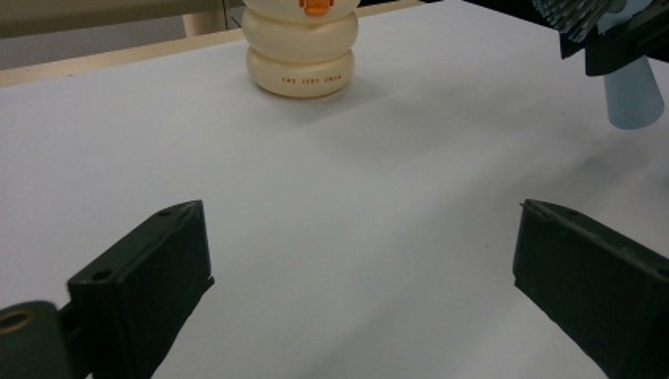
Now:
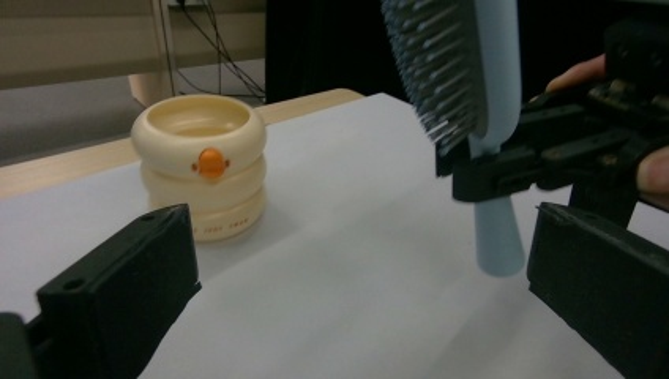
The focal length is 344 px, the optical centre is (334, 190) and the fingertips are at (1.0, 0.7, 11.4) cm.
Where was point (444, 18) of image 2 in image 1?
out of view
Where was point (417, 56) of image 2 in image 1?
out of view
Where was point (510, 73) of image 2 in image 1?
out of view
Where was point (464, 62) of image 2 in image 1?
out of view
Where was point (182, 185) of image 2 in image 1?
[283, 29]
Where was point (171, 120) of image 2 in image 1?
out of view
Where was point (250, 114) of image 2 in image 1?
out of view
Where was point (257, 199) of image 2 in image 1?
[349, 60]
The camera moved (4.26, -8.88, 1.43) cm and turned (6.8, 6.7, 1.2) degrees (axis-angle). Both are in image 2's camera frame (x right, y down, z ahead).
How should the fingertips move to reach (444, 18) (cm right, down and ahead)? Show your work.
In image 1: out of view, so can't triangulate
Estimated depth ≈ 12.3 cm
Right of the camera = (x - centre x) * depth / focal length = (444 - 334) * 12.3 / 344 = 3.9 cm
Down from the camera = (y - centre y) * depth / focal length = (18 - 190) * 12.3 / 344 = -6.1 cm
Offset = (right, down, depth) - fingertips = (3.9, -6.1, 12.3) - (1.0, 0.7, 11.4) = (2.9, -6.8, 0.9) cm
Would closing now pinch that exact spot? no
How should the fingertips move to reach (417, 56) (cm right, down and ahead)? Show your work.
In image 1: out of view, so can't triangulate
Estimated depth ≈ 12.9 cm
Right of the camera = (x - centre x) * depth / focal length = (417 - 334) * 12.9 / 344 = 3.1 cm
Down from the camera = (y - centre y) * depth / focal length = (56 - 190) * 12.9 / 344 = -5.0 cm
Offset = (right, down, depth) - fingertips = (3.1, -5.0, 12.9) - (1.0, 0.7, 11.4) = (2.1, -5.7, 1.5) cm
Would closing now pinch that exact spot? no
